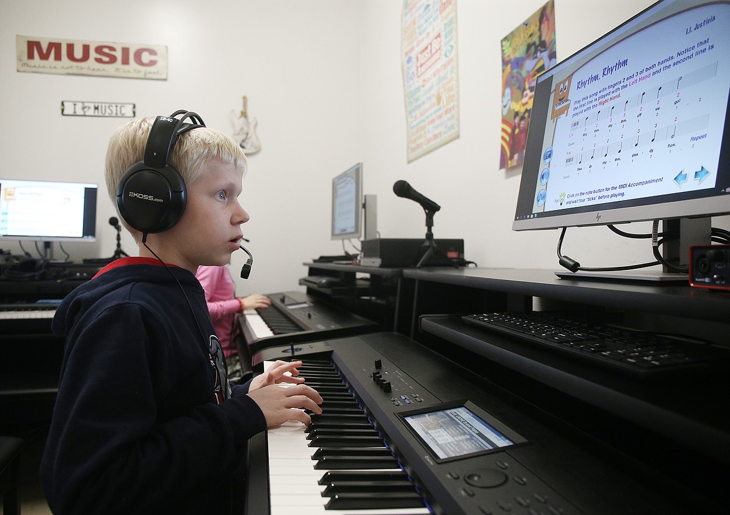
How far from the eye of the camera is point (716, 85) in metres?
0.57

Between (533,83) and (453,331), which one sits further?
(533,83)

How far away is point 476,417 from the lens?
0.65m

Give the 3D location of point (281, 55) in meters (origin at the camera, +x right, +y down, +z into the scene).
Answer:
(-0.55, -1.34, 2.93)

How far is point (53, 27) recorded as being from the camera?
8.70 ft

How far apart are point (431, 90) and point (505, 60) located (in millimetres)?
546

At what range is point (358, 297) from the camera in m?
1.76

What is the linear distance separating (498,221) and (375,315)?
1.78ft

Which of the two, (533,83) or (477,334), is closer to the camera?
(477,334)

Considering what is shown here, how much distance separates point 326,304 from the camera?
2.06 m

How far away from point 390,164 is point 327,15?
127 centimetres

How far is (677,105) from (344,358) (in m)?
0.77

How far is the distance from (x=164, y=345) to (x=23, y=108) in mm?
2817

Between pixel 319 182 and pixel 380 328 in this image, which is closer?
pixel 380 328

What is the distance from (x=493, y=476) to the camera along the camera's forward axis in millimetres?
500

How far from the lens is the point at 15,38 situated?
262 cm

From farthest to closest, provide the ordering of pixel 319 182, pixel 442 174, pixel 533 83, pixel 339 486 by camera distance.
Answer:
pixel 319 182 > pixel 442 174 > pixel 533 83 > pixel 339 486

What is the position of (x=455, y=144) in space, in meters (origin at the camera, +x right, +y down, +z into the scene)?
(0.36, -0.45, 1.76)

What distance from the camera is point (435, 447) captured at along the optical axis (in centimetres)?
56

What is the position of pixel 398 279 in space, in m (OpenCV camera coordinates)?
(0.09, 0.06, 1.20)

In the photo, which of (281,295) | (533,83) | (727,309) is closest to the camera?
(727,309)

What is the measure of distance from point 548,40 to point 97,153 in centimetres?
261

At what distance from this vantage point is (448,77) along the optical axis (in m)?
1.81
